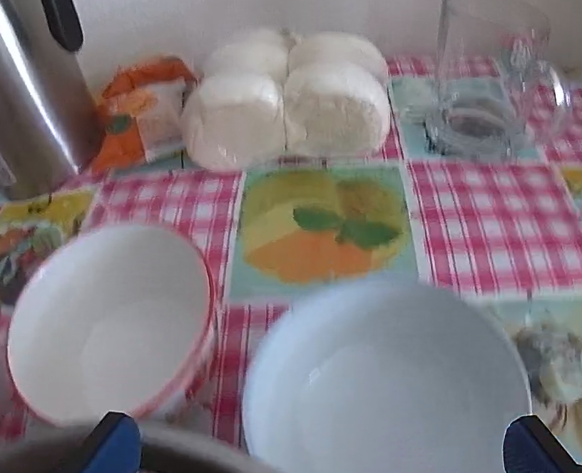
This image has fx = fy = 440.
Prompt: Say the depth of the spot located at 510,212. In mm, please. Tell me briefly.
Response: About 276 millimetres.

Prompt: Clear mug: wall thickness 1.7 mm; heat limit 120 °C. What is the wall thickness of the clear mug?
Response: 1.7 mm

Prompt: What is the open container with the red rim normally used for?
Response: It is normally used for holding food.

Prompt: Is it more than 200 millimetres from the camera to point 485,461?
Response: No

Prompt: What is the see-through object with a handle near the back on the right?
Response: It is a clear glass mug.

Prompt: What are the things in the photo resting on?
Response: A checked, fruit-patterned tablecloth

